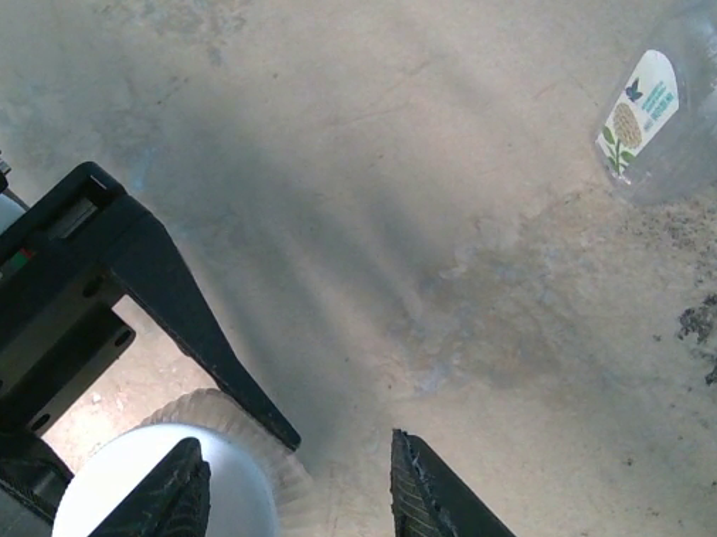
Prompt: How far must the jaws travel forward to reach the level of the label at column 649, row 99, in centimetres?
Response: 19.1 centimetres.

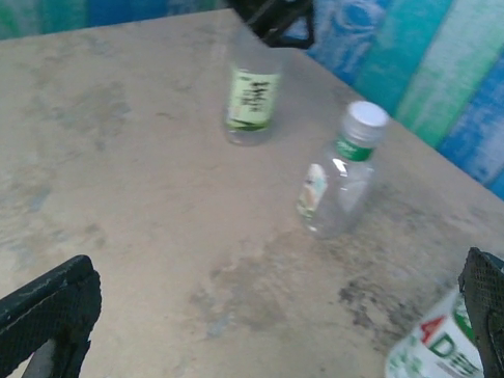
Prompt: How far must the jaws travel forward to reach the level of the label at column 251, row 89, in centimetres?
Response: 38.3 centimetres.

